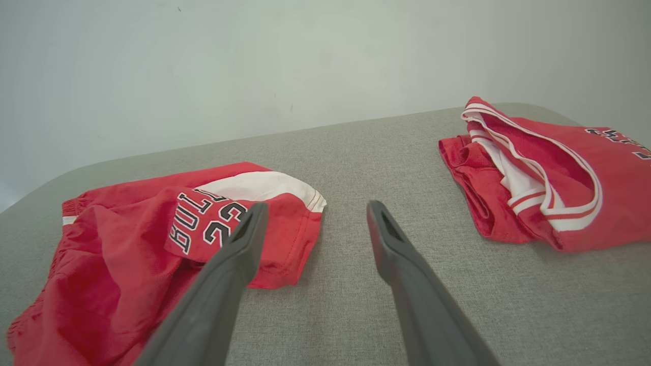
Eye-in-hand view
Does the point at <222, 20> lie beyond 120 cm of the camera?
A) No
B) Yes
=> A
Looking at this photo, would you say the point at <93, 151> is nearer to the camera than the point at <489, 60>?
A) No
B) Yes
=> A
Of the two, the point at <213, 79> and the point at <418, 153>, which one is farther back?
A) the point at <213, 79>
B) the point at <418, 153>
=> A
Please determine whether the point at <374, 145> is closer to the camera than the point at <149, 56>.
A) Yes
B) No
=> A
